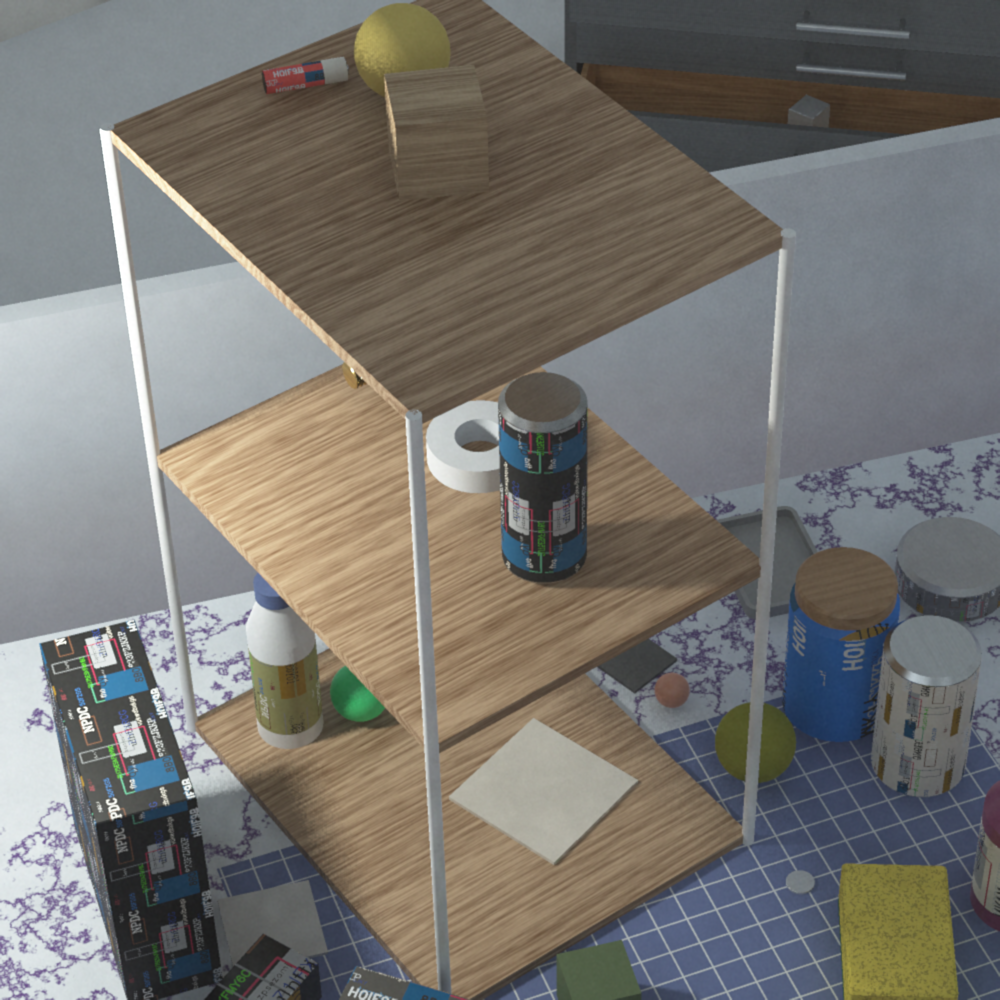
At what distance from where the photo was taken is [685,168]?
5.183 feet

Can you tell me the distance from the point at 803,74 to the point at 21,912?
6.893ft

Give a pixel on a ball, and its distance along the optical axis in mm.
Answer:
(399, 43), 1592 mm

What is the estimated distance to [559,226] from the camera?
5.061ft

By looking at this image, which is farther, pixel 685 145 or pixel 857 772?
pixel 685 145

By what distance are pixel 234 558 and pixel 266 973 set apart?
21.22 inches

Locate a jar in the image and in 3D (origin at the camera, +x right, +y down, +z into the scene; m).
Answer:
(838, 642), at (0.232, 0.098, 1.884)

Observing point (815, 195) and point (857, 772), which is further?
point (815, 195)

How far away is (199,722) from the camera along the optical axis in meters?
1.98

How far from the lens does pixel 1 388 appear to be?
2.06 metres

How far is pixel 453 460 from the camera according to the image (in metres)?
1.76

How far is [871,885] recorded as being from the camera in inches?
71.53

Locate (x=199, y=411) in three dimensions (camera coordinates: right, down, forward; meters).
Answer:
(-0.232, -0.068, 2.130)

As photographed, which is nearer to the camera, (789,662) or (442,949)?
(442,949)

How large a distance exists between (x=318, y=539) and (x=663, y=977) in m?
0.37

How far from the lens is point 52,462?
83.59 inches

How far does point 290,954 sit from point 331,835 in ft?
0.42

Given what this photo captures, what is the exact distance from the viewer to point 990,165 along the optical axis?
2188 mm

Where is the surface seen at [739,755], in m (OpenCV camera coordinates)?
(0.165, 0.176, 1.901)
